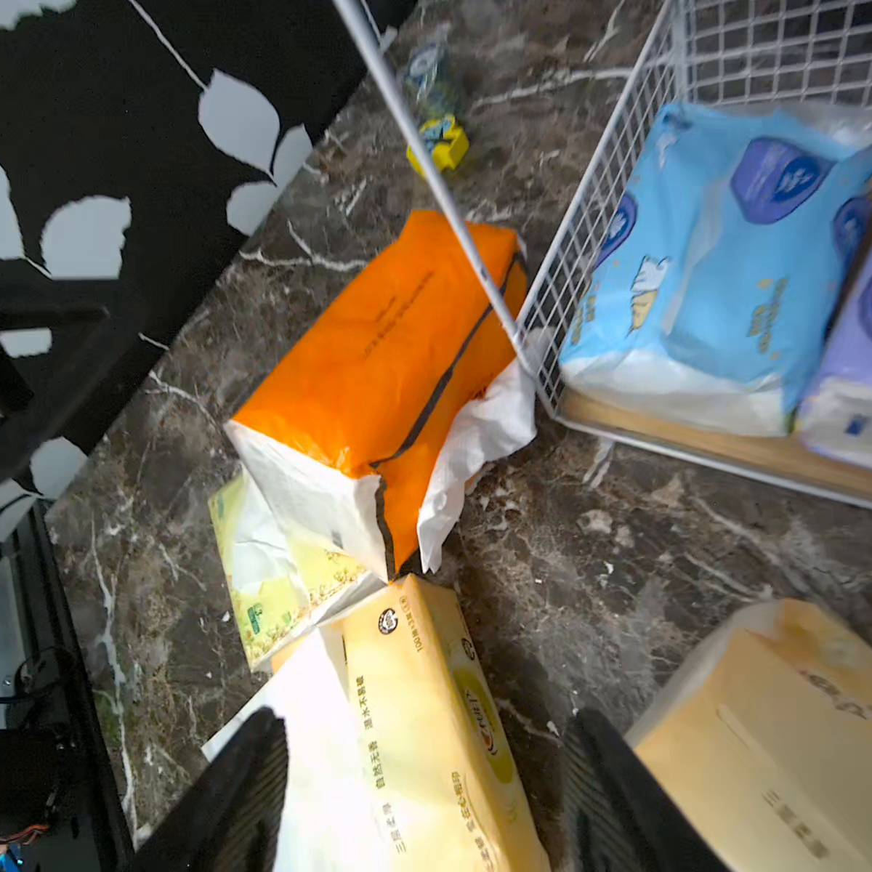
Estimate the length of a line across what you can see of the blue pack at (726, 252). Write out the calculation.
True span: about 14.3 cm
Opposite edges: (668, 418), (778, 107)
Span in the image = sqrt((778 - 668)^2 + (418 - 107)^2) = 330 px
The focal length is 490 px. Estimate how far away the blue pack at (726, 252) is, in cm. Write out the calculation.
Distance = focal length * true span / span in the image = 490 * 14.3 / 330 = 21.2 cm
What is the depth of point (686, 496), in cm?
23.5
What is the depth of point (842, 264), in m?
0.183
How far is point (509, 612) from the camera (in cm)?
25.4
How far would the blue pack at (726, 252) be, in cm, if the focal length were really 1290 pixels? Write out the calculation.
Distance = focal length * true span / span in the image = 1290 * 14.3 / 330 = 55.9 cm
